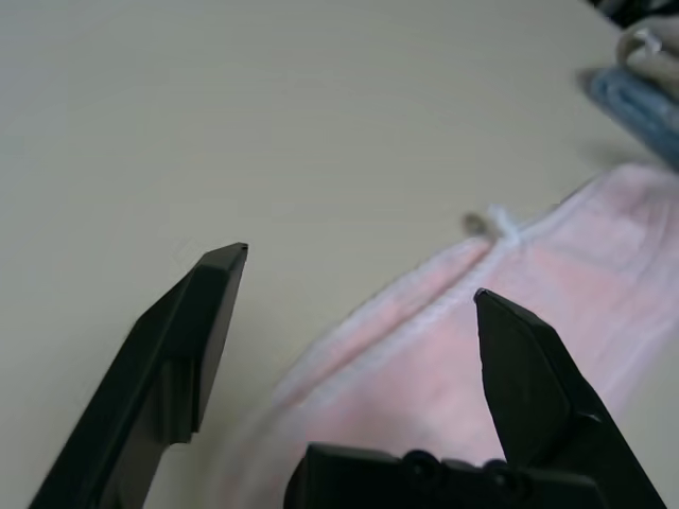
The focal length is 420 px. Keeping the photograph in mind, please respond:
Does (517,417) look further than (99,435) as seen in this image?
Yes

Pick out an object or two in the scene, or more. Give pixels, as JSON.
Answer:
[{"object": "folded blue cloth", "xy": [638, 101]}]

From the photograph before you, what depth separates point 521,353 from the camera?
100mm

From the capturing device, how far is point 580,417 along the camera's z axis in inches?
3.12

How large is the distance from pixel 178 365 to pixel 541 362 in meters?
0.076

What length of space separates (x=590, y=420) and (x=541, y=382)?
0.013 meters

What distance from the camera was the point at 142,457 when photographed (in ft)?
0.229

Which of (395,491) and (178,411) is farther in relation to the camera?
(178,411)

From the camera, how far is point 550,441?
8.4 cm

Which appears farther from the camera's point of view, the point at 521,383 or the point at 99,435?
the point at 521,383

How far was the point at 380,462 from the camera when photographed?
0.200ft

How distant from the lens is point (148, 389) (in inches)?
2.74

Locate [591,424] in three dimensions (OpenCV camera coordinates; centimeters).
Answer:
(4.8, 3.2, 7.9)

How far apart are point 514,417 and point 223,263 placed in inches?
3.08

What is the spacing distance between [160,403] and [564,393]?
0.078 meters

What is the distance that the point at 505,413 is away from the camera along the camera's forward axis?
0.103 meters

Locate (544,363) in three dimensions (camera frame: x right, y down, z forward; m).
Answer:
(0.045, 0.023, 0.091)

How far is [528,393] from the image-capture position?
9.5 centimetres
